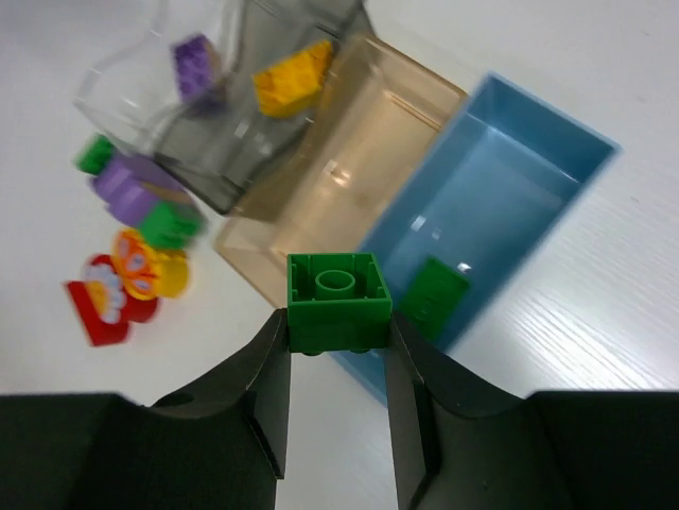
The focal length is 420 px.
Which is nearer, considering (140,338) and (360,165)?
(360,165)

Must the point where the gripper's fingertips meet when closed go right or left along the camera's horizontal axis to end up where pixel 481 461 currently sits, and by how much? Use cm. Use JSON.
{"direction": "right", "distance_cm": 2.0}

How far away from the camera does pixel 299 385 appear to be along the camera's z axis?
0.31 meters

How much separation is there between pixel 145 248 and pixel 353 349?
0.25 m

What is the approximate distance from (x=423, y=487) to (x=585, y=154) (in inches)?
7.95

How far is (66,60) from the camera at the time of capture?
1.360ft

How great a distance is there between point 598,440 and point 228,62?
38.4cm

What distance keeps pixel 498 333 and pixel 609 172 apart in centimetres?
11.9

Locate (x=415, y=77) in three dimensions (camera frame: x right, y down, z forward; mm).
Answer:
(39, -105, 240)

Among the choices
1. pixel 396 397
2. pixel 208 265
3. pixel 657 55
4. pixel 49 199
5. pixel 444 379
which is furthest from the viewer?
pixel 49 199

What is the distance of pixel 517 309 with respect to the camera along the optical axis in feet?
0.87

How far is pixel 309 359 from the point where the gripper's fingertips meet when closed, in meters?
0.17

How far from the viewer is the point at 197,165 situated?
0.34 meters

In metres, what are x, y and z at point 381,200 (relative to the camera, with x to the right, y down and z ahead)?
(0.024, -0.043, 0.298)

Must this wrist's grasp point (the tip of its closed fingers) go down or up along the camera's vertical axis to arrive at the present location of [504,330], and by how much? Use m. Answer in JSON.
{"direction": "down", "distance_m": 0.024}

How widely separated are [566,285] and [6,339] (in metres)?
0.51

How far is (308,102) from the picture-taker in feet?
1.02

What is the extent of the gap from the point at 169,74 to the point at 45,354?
28.9 cm

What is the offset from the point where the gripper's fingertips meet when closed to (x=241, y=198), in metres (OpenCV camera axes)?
(-0.063, -0.060, 0.112)

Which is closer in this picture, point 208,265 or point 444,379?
point 444,379

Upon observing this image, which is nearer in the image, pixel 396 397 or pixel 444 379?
pixel 444 379

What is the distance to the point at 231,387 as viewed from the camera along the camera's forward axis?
0.267 ft

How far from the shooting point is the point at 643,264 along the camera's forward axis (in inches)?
9.57

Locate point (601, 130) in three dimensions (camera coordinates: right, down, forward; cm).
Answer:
(15.7, -8.0, 25.5)

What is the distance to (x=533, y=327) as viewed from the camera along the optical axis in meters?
0.26

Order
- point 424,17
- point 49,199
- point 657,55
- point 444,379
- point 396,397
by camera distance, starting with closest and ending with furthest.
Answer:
1. point 444,379
2. point 396,397
3. point 657,55
4. point 424,17
5. point 49,199

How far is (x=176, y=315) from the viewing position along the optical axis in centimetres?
35.0
